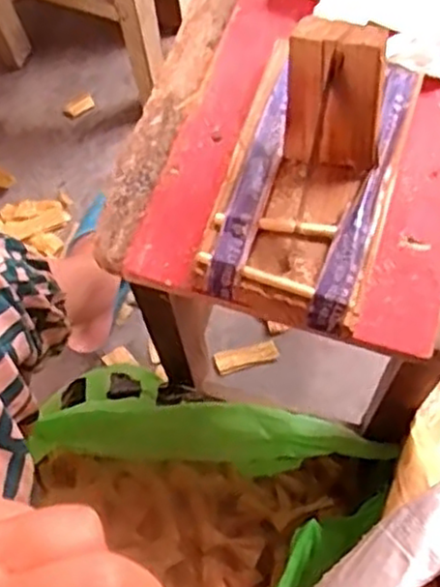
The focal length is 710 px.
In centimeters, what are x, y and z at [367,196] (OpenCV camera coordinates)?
(7.6, -4.9, 37.1)

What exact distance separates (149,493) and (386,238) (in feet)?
1.055

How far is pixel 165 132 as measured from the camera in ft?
1.439

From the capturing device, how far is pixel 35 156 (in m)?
0.952

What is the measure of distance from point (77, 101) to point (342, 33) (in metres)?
0.719

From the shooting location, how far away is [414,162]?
404mm

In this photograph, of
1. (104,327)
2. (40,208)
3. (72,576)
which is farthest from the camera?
(40,208)

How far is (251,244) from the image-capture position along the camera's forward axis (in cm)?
36.5

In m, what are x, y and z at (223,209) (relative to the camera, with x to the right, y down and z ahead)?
(0.002, -0.043, 0.375)

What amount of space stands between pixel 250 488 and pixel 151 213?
1.073 feet

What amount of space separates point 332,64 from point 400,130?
0.246ft

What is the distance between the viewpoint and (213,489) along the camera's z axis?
61.1cm

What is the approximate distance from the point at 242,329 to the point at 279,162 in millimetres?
461

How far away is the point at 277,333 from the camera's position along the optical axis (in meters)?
0.825

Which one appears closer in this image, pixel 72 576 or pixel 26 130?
pixel 72 576

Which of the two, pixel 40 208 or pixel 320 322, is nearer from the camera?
pixel 320 322

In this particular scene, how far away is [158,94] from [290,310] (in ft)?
0.571

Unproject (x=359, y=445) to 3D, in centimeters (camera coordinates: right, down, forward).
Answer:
(11.1, 12.1, 56.0)

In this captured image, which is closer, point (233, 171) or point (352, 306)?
point (352, 306)

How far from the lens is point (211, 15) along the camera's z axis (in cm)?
47.4

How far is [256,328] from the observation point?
831 millimetres

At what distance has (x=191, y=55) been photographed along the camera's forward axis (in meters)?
0.458

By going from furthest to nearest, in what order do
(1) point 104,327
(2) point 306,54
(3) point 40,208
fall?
(3) point 40,208, (1) point 104,327, (2) point 306,54
